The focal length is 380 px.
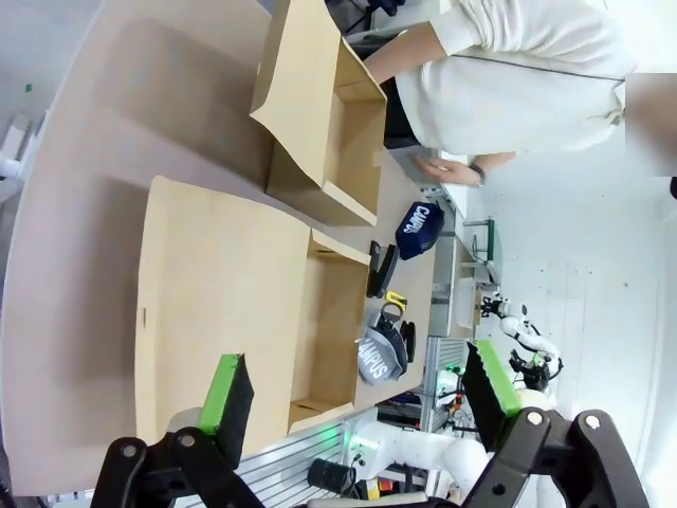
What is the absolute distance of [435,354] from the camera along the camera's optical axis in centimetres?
203.1

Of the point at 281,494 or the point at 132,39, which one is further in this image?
the point at 281,494

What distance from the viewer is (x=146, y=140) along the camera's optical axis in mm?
325

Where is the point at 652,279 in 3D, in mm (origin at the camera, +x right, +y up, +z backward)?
(2798, -181, -2602)

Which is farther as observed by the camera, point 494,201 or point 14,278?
point 494,201

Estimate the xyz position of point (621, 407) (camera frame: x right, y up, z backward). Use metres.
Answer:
(2.422, -1.269, -2.468)

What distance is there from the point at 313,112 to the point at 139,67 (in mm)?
196

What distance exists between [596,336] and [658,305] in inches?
26.65

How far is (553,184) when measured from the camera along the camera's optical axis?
3152 millimetres

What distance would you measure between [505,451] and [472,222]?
230.3 centimetres

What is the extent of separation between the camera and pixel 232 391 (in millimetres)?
116

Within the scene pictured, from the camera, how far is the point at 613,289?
2796 millimetres

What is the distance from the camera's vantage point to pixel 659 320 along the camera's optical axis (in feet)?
8.118

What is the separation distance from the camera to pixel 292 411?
0.489 m

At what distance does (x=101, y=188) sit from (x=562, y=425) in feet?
1.160

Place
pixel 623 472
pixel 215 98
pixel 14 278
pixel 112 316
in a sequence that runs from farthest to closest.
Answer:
pixel 215 98 > pixel 112 316 > pixel 14 278 > pixel 623 472

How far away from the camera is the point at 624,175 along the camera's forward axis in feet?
9.052

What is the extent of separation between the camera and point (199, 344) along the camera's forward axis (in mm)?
295

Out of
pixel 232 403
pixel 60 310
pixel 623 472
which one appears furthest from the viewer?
pixel 60 310

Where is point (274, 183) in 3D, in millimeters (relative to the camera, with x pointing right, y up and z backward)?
(-82, 98, -484)

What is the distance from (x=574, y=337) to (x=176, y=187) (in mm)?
3490

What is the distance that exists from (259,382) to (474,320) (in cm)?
246.6

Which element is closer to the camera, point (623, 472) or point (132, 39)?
point (623, 472)
